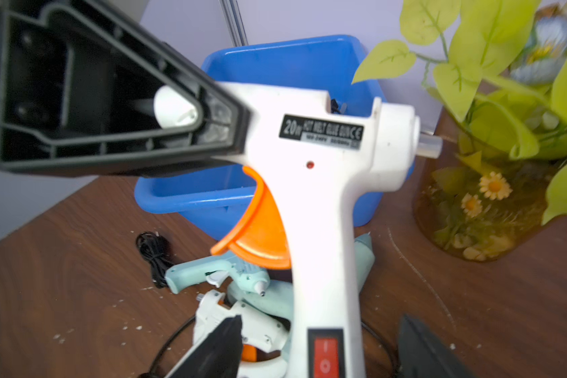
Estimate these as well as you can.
Query: If we only count the gripper's forward direction, how far is the teal gun located at 212,268 from the fingertips? Tell me briefly.
Result: The teal gun located at 212,268: 16.2 centimeters.
Query: Report fingertip-to-vase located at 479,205 range. Answer in a sentence.
Result: That's about 22.4 centimeters.
Query: For alignment with the teal gun located at 212,268, what lateral step should the arm take? Reply in plain English.
Result: 13.5 centimeters to the left to line up with the teal gun located at 212,268.
